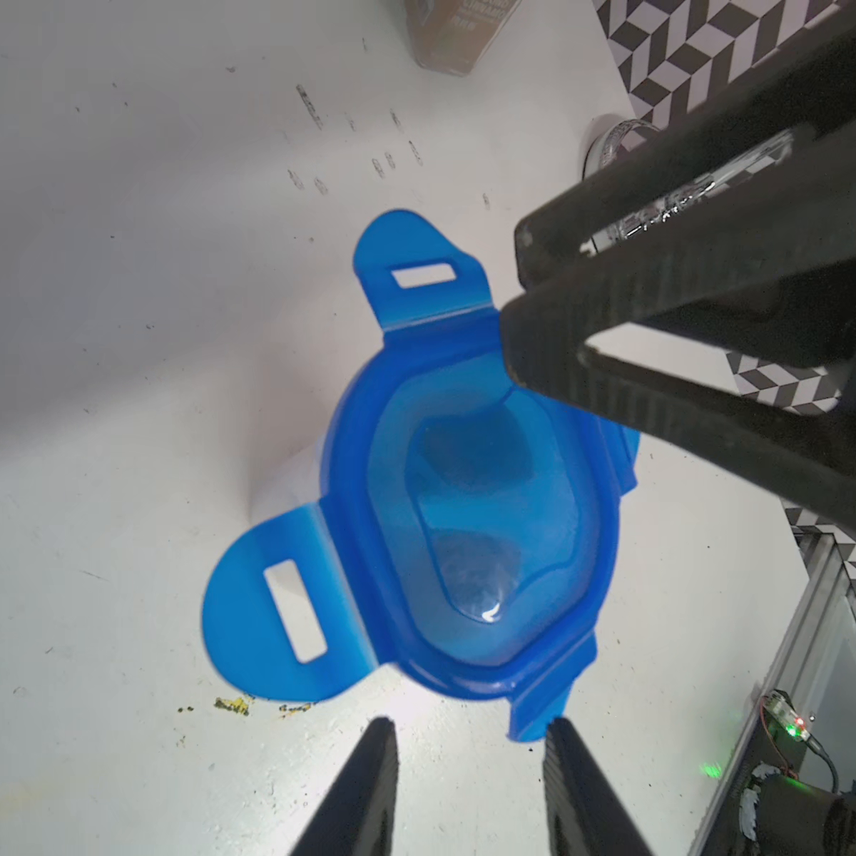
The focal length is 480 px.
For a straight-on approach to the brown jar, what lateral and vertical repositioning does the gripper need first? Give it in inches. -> Translate 0.2 in to the right and 6.7 in up.
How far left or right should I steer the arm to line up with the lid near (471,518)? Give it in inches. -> My estimate is 0.2 in to the right.
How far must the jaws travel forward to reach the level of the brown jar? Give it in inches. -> 11.6 in ahead.
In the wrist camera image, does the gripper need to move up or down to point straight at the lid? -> Head up to aim at the lid.
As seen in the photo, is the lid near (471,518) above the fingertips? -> Yes.
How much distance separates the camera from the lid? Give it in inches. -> Its depth is about 4.7 in.
